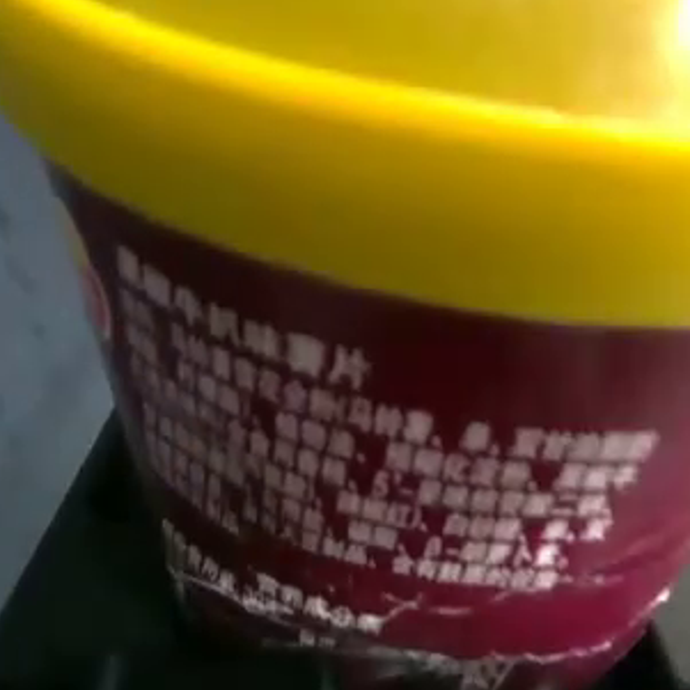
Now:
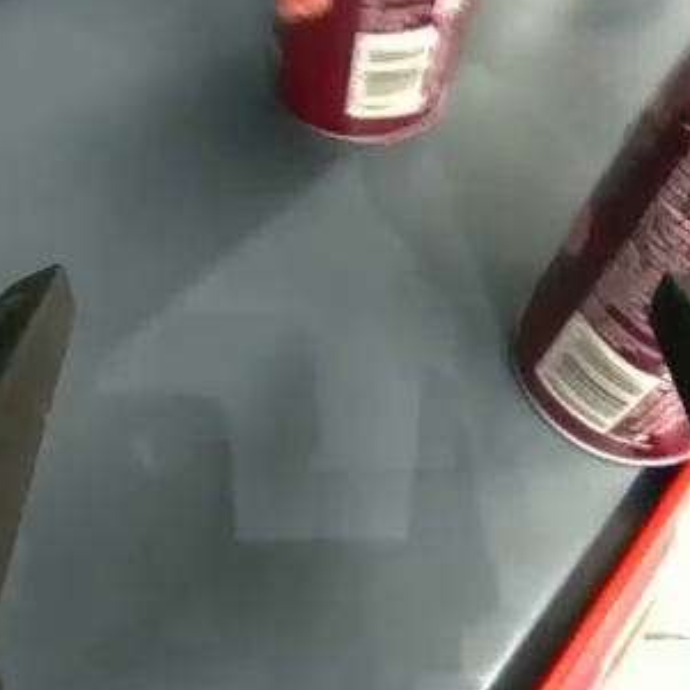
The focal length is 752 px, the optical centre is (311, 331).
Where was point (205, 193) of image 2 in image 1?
out of view
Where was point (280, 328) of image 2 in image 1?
out of view
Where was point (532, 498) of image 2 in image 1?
out of view
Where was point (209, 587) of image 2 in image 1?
out of view
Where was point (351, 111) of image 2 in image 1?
out of view
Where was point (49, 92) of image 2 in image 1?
out of view
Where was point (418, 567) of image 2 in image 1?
out of view
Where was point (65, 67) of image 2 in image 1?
out of view
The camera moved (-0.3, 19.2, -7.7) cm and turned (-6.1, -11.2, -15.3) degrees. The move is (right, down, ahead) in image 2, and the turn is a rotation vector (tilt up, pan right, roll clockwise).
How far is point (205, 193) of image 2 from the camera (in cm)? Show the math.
In image 1: out of view, so can't triangulate
Depth by eye ≈ 24.3 cm
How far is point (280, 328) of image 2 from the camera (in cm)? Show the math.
In image 1: out of view, so can't triangulate
Depth by eye ≈ 21.8 cm
